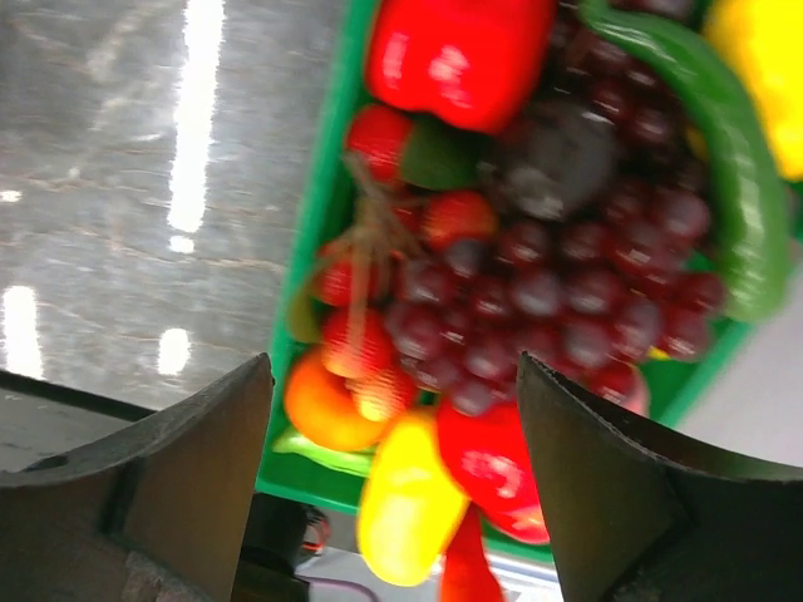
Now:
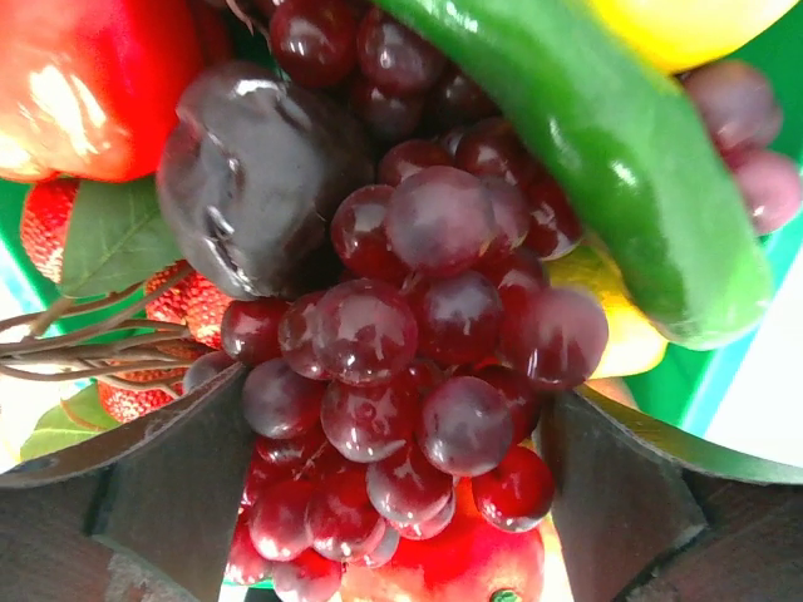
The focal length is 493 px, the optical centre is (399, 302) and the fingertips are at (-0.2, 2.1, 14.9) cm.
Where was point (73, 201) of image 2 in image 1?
[408, 128]
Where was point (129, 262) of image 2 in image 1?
[434, 177]
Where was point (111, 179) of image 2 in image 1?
[454, 125]
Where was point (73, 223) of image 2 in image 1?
[412, 140]
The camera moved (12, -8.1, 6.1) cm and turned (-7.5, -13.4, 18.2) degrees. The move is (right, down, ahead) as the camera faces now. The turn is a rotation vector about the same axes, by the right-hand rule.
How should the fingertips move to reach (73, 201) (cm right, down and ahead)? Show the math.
Same point in image 1: (408, 128)
Lens distortion: small
Corrected for the turn = (408, 128) rotated by (7.5, 13.4, -18.2) degrees = (457, 36)
Parallax in x = 457 - 73 = 384 px
Pixels from centre = 457 - 399 = 58 px
Depth = (focal length * move right - pixels from centre * move ahead) / parallax = (493 * 12 - 58 * 6.1) / 384 = (5916 - 353.8) / 384 = 5562.2 / 384 = 14.5 cm
Right of the camera = (x - centre x) * depth / focal length = (73 - 399) * 14.5 / 493 = -9.6 cm
Down from the camera = (y - centre y) * depth / focal length = (201 - 302) * 14.5 / 493 = -3.0 cm
Offset = (right, down, depth) - fingertips = (-9.6, -3.0, 14.5) - (-0.2, 2.1, 14.9) = (-9.4, -5.1, -0.4) cm
Between the fingers? no
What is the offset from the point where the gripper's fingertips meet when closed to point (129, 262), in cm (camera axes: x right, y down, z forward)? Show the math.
Same point in image 1: (434, 177)
Lens distortion: small
Corrected for the turn = (434, 177) rotated by (7.5, 13.4, -18.2) degrees = (500, 76)
Parallax in x = 500 - 129 = 371 px
Pixels from centre = 500 - 399 = 101 px
Depth = (focal length * move right - pixels from centre * move ahead) / parallax = (493 * 12 - 101 * 6.1) / 371 = (5916 - 616.1) / 371 = 5299.9 / 371 = 14.3 cm
Right of the camera = (x - centre x) * depth / focal length = (129 - 399) * 14.3 / 493 = -7.8 cm
Down from the camera = (y - centre y) * depth / focal length = (262 - 302) * 14.3 / 493 = -1.2 cm
Offset = (right, down, depth) - fingertips = (-7.8, -1.2, 14.3) - (-0.2, 2.1, 14.9) = (-7.6, -3.3, -0.6) cm
Between the fingers? no
